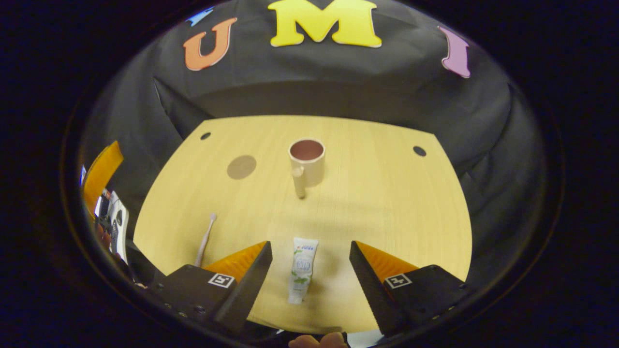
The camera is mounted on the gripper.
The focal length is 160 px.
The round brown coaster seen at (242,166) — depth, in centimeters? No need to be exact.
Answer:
About 42 centimetres.
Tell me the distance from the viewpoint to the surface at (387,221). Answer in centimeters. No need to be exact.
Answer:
It's 28 centimetres away.
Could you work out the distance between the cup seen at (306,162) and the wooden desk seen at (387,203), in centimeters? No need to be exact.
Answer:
About 20 centimetres apart.
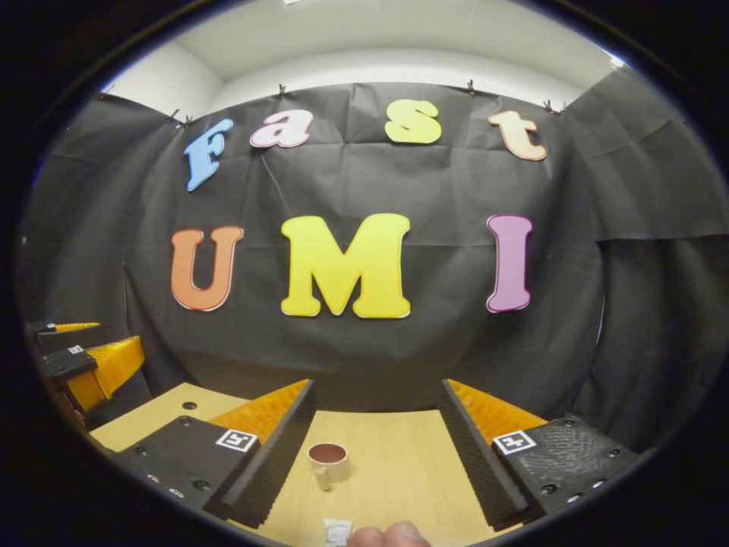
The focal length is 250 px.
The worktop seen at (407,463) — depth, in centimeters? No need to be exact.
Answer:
About 36 centimetres.
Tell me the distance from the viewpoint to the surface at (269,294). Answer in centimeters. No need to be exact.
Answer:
It's 67 centimetres away.
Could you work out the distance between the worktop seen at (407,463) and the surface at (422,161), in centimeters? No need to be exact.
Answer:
About 90 centimetres apart.
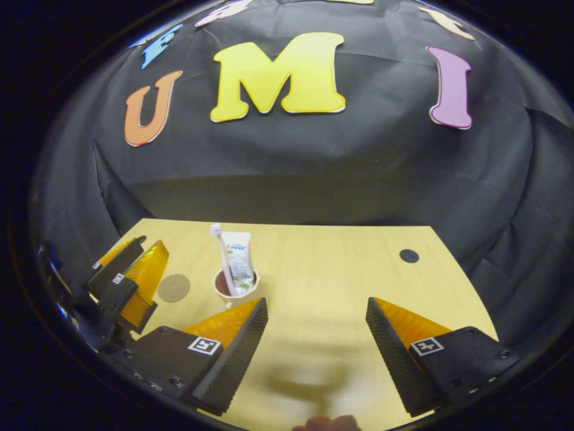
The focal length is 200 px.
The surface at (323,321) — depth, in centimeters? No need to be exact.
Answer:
About 26 centimetres.
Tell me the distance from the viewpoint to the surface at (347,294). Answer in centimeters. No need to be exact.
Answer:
It's 32 centimetres away.
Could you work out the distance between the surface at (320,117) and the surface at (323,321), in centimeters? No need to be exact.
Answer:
About 47 centimetres apart.
